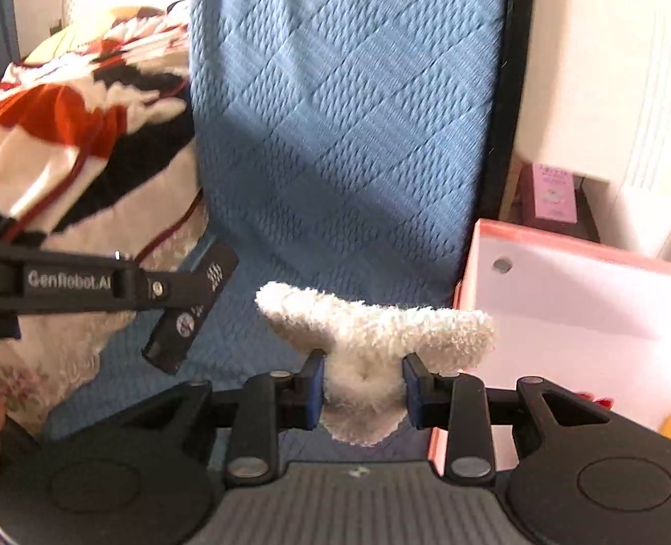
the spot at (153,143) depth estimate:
16.9 in
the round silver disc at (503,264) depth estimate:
14.6 in
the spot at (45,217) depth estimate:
11.9 in
